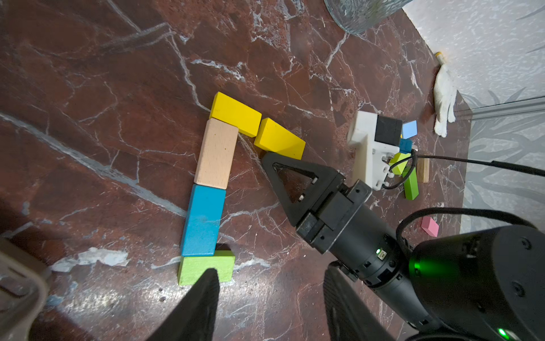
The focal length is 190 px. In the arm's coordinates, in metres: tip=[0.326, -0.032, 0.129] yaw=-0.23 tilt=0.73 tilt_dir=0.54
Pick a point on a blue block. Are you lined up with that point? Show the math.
Blue block: at (203, 219)
Spot straight below the gripper: (213, 227)
Offset right in the picture ≈ -0.009 m
Offset up in the picture ≈ 0.008 m
Picture right, in the arm's axes = (cos(yaw), sin(yaw)) = (cos(-0.23), sin(-0.23)) = (0.974, -0.228)
Picture up, in the arm's axes = (-sin(yaw), cos(yaw)) = (0.228, 0.974)
Move = offset right · picture right + offset up · picture up = -0.009 · (0.974, -0.228) + 0.008 · (0.228, 0.974) = (-0.007, 0.010) m
Goal = tip + move = (0.326, -0.032) + (-0.007, 0.010) = (0.319, -0.022) m
Distance to move = √((-0.007)² + 0.010²) = 0.012 m
Lined up (within 0.02 m)? 0.012 < 0.02, so yes
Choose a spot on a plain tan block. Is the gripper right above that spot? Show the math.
Plain tan block: at (216, 154)
Spot straight below the gripper: (213, 227)
Offset right in the picture ≈ 0.002 m
Offset up in the picture ≈ 0.065 m
Picture right, in the arm's axes = (cos(yaw), sin(yaw)) = (cos(-0.23), sin(-0.23)) = (0.974, -0.228)
Picture up, in the arm's axes = (-sin(yaw), cos(yaw)) = (0.228, 0.974)
Move = offset right · picture right + offset up · picture up = 0.002 · (0.974, -0.228) + 0.065 · (0.228, 0.974) = (0.017, 0.063) m
Goal = tip + move = (0.326, -0.032) + (0.017, 0.063) = (0.343, 0.031) m
Distance to move = √(0.017² + 0.063²) = 0.065 m
Lined up (within 0.02 m)? 0.065 ≥ 0.02, so no
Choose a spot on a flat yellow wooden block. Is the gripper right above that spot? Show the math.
Flat yellow wooden block: at (279, 137)
Spot straight below the gripper: (213, 227)
Offset right in the picture ≈ 0.074 m
Offset up in the picture ≈ 0.086 m
Picture right, in the arm's axes = (cos(yaw), sin(yaw)) = (cos(-0.23), sin(-0.23)) = (0.974, -0.228)
Picture up, in the arm's axes = (-sin(yaw), cos(yaw)) = (0.228, 0.974)
Move = offset right · picture right + offset up · picture up = 0.074 · (0.974, -0.228) + 0.086 · (0.228, 0.974) = (0.092, 0.067) m
Goal = tip + move = (0.326, -0.032) + (0.092, 0.067) = (0.418, 0.035) m
Distance to move = √(0.092² + 0.067²) = 0.114 m
Lined up (within 0.02 m)? 0.114 ≥ 0.02, so no
